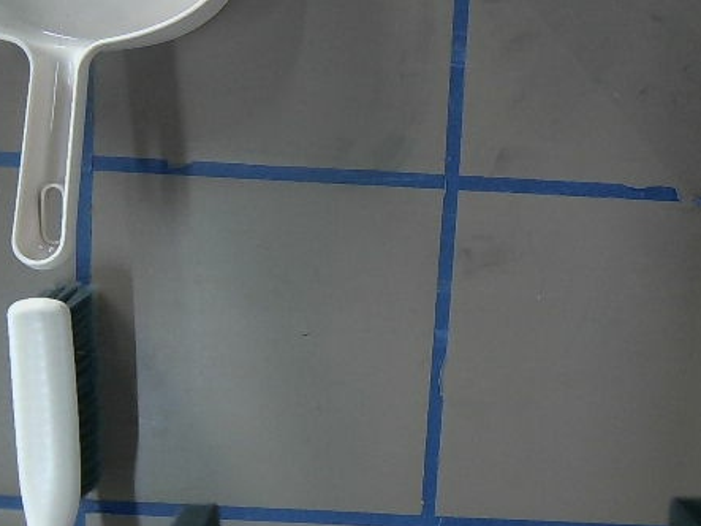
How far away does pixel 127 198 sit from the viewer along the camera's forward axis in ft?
1.633

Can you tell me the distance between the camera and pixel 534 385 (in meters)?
0.501

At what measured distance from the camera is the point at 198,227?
498 mm

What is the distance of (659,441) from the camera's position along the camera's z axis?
502 mm

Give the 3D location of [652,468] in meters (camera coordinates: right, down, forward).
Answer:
(0.212, 0.144, 0.504)

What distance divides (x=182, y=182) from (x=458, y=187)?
7.25 inches

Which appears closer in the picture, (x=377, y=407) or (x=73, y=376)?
(x=73, y=376)

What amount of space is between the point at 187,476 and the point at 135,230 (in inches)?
6.86

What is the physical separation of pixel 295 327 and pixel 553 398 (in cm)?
18.5

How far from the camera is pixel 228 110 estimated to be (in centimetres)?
48.8

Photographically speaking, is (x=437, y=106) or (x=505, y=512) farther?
(x=505, y=512)

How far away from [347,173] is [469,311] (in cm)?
12.5

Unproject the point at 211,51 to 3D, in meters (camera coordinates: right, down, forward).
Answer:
(-0.091, -0.139, 0.484)

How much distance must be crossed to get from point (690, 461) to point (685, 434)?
0.020 meters

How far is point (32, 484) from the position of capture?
46.3 cm

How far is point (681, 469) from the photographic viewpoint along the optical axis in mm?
504

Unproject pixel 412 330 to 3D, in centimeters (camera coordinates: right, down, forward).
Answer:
(4.2, 4.6, 50.1)

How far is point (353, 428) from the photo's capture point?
51.1cm

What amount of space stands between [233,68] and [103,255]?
0.502 ft

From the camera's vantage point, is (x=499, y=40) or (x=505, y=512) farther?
(x=505, y=512)

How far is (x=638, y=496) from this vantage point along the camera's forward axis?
1.665 feet
